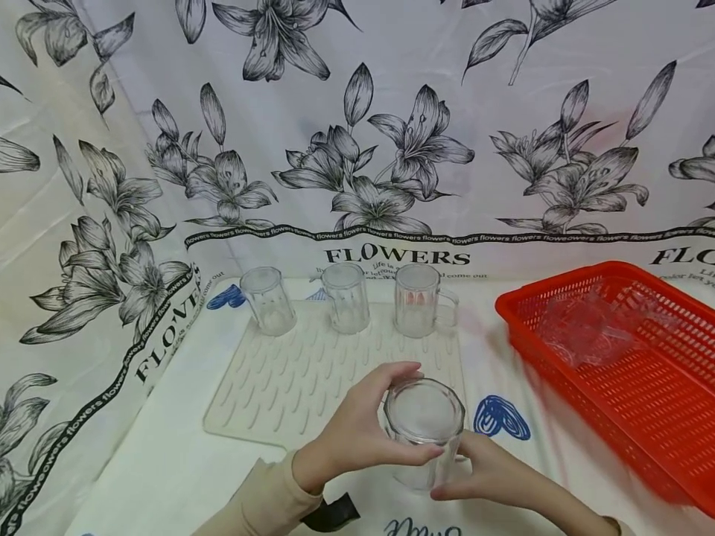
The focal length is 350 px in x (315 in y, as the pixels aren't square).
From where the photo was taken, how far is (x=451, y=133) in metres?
0.515

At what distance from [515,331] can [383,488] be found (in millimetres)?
311

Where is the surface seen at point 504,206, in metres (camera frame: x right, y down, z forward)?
(0.245, -0.114, 0.597)

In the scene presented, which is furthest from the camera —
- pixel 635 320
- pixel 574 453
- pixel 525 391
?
pixel 635 320

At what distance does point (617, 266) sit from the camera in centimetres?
60.5

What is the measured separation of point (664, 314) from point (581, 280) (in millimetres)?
121

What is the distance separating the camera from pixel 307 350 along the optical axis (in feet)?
2.050

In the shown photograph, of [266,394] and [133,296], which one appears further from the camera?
[266,394]

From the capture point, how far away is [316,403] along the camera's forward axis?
0.547m

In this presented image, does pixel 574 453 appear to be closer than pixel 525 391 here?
Yes

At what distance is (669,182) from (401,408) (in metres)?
0.564

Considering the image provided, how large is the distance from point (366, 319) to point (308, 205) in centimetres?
26.3

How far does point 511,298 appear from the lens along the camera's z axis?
575mm

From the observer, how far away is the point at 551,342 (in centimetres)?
59.6

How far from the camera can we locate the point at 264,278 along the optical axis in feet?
2.043

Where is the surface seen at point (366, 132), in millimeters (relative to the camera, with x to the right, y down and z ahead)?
(12, -220, 513)

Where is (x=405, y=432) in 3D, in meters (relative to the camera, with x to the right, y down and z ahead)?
(0.041, 0.162, 0.312)

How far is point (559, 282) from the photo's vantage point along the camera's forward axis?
1.944 ft

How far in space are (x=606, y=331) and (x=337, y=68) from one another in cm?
54.6

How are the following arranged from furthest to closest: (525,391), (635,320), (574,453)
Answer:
(635,320)
(525,391)
(574,453)

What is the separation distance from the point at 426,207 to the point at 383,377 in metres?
0.377

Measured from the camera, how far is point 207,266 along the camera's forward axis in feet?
2.569

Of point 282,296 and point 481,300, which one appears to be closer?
point 282,296
